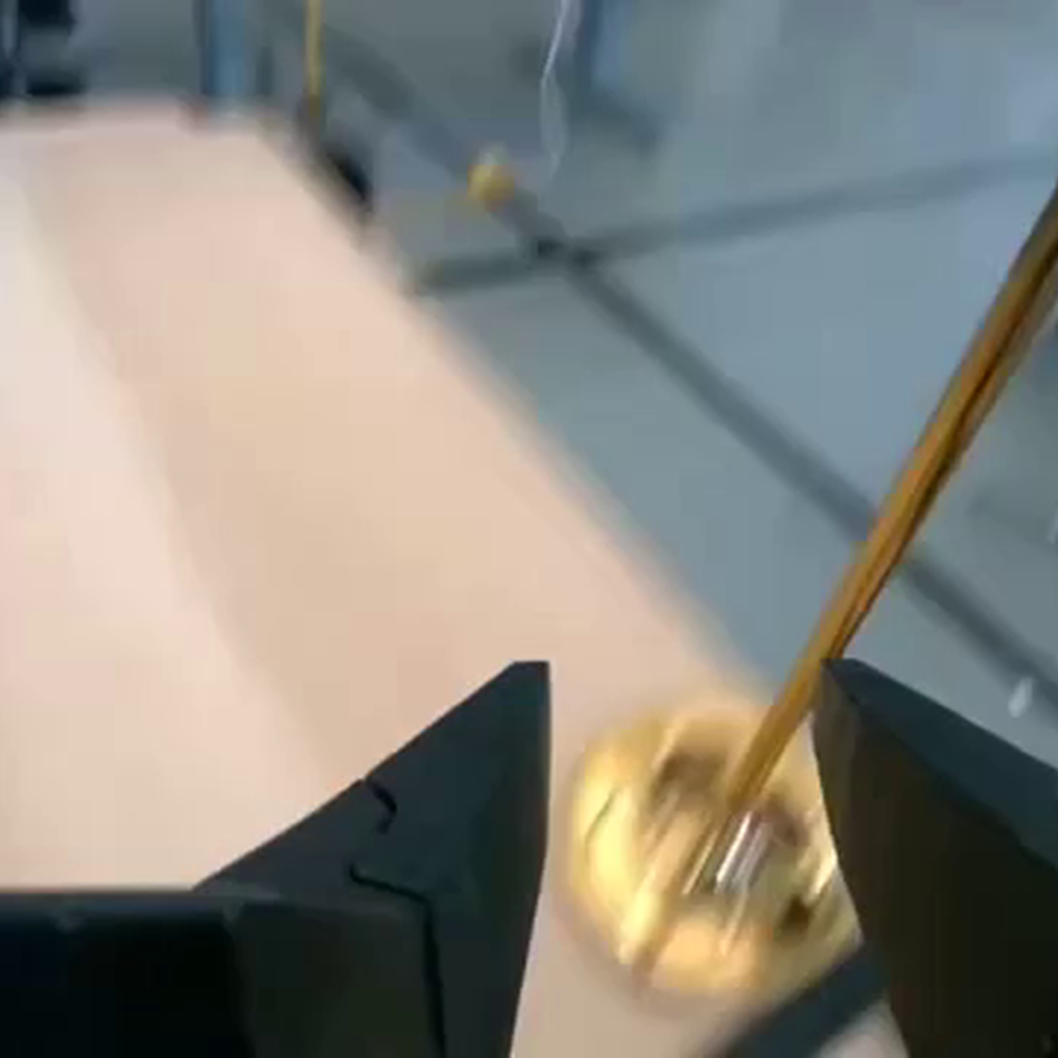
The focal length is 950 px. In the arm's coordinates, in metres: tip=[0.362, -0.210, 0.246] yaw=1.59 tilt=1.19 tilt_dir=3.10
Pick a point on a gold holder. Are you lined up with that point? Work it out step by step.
Gold holder: pixel (706, 877)
Where the gripper would land if lowered straight down: (561, 1016)
Gap right in the image ≈ 0.029 m
Gap up in the image ≈ 0.026 m
Image right, in the arm's axes = (cos(yaw), sin(yaw)) = (cos(1.59), sin(1.59)) = (-0.019, 1.000)
Image up, in the arm's axes = (-sin(yaw), cos(yaw)) = (-1.000, -0.019)
Move = gap right · image right + gap up · image up = 0.029 · (-0.019, 1.000) + 0.026 · (-1.000, -0.019) = (-0.027, 0.029) m
New position = tip + move = (0.362, -0.210) + (-0.027, 0.029) = (0.335, -0.181) m
Distance to move = √((-0.027)² + 0.029²) = 0.040 m
Lined up (within 0.02 m)? 0.040 ≥ 0.02, so no
